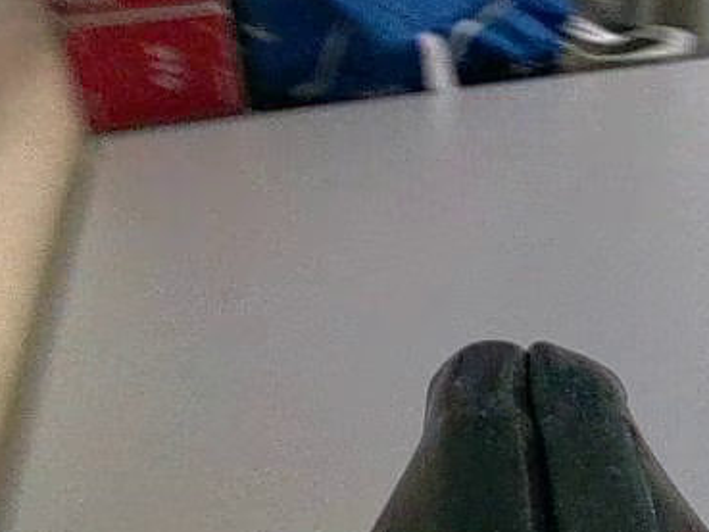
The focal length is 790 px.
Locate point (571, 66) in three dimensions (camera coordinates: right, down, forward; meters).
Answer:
(0.253, -0.233, 0.905)

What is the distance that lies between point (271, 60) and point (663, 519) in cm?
82.7

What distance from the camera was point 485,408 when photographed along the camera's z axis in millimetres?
76

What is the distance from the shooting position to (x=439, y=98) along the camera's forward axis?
31.21 inches

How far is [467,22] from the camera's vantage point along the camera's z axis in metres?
0.828

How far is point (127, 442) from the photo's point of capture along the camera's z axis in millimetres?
331

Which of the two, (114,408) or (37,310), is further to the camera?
(37,310)

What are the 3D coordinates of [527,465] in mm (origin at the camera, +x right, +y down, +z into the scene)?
(15, 18, 68)

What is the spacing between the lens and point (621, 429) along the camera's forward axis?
0.073 meters

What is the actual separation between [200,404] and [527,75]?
0.653 m

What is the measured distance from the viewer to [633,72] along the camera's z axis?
833 mm

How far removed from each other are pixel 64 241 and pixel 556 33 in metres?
0.620

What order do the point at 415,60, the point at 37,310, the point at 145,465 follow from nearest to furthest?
the point at 145,465
the point at 37,310
the point at 415,60

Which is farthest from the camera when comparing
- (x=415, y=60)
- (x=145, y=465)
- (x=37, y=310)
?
(x=415, y=60)

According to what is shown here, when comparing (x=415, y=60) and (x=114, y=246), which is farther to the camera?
(x=415, y=60)

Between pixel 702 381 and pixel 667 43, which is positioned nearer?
pixel 702 381

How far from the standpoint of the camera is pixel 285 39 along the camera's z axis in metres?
0.834

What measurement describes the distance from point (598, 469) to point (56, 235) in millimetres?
538

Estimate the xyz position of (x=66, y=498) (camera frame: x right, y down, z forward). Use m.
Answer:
(-0.106, 0.087, 0.302)

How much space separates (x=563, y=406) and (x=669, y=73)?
32.90 inches

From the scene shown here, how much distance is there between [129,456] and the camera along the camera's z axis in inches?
12.71

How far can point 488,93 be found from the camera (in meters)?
0.797
